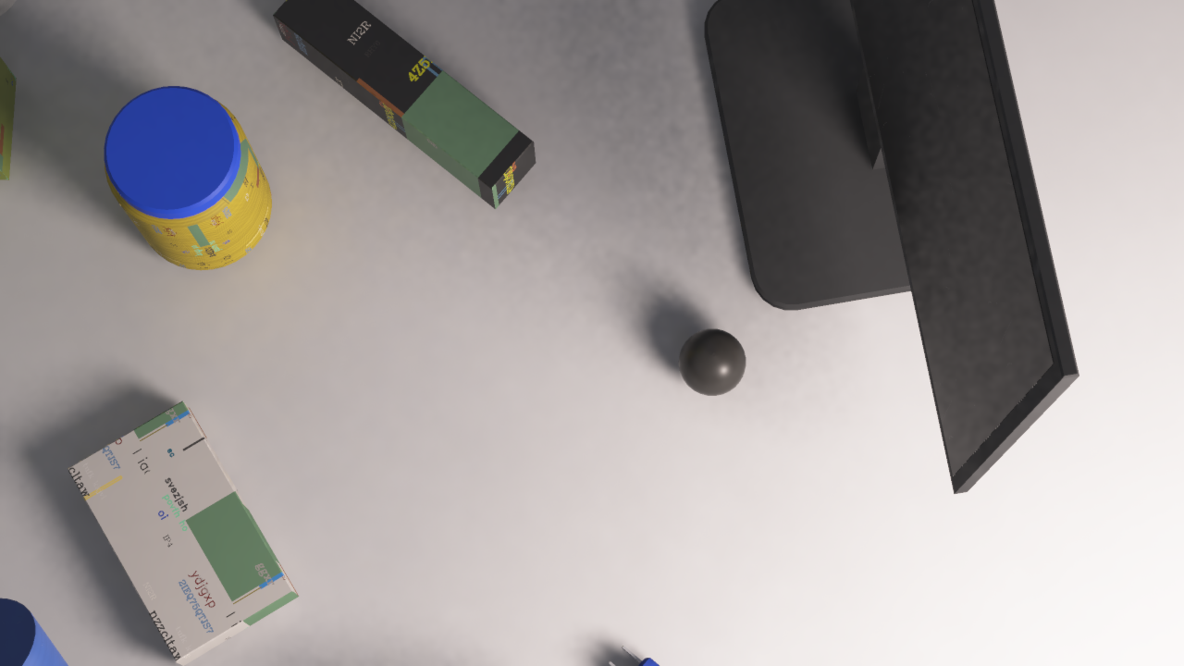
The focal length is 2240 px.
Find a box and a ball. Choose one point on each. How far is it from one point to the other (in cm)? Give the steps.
Box: at (410, 93), depth ≈ 143.7 cm
Ball: at (712, 362), depth ≈ 139.9 cm
Offset in the image plane ≈ 25.7 cm
Depth offset = 143.7 - 139.9 = 3.8 cm
Straight-line distance = sqrt(offset in the image plane^2 + depth offset^2) = sqrt(25.7^2 + 3.8^2) = 26.0 cm
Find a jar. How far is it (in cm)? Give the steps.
Pixel: (187, 178)
Edges: (129, 217), (246, 139)
Apparent span = sqrt((246 - 129)^2 + (217 - 139)^2) = 141 px
Real span ≈ 8.5 cm
Depth = focal length * real span / apparent span = 2240 * 8.5 / 141 = 135.0 cm
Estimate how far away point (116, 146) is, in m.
1.35
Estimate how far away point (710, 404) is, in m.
1.44
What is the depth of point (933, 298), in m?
1.27
